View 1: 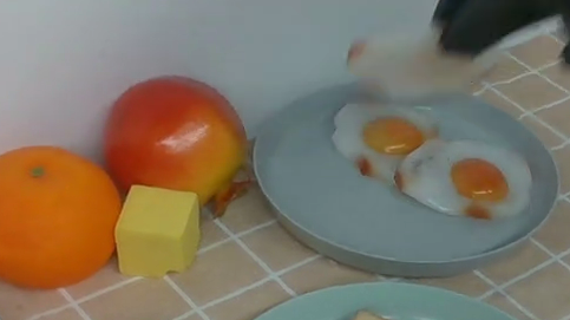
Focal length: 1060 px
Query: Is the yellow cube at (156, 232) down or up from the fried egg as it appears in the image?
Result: Down
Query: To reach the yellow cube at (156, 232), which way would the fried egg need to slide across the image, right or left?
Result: Left
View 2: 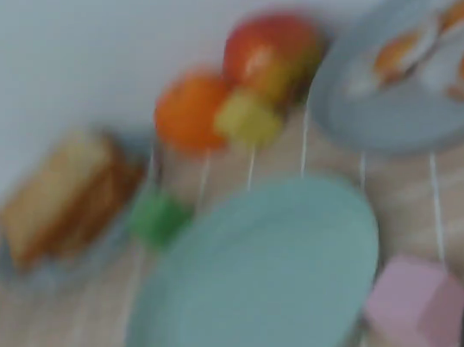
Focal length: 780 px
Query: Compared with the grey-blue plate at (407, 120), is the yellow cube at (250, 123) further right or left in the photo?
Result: Left
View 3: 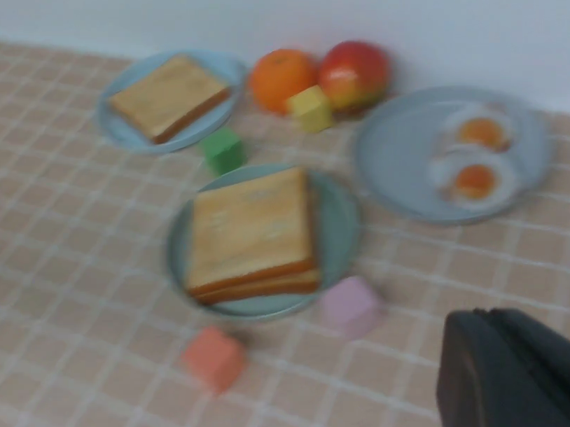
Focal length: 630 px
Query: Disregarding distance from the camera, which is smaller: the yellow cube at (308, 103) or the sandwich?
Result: The yellow cube
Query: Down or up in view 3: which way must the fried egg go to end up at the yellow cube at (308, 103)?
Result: Up
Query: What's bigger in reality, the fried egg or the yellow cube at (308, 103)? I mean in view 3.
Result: The fried egg
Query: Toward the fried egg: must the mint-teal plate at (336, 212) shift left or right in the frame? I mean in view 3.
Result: Right
